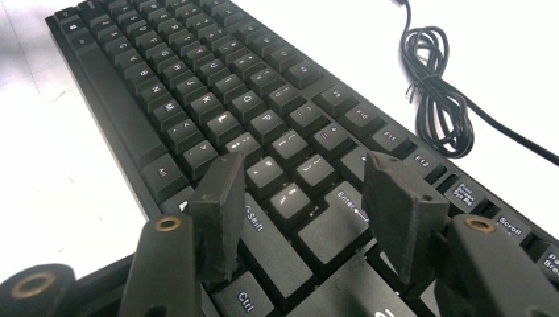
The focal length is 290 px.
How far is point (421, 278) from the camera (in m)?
0.072
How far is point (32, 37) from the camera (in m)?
0.240
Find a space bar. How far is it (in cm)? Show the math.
Location: (147, 148)
Opposite edges: (108, 112), (133, 98)
Apparent size = √((133 - 108)² + (112 - 98)²) = 29 px
Actual size ≈ 1.6 cm
Depth = focal length × actual size / apparent size = 290 × 1.6 / 29 = 16.0 cm
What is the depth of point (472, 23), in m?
0.235
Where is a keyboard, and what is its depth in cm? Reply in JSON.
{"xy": [202, 89], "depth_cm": 16.8}
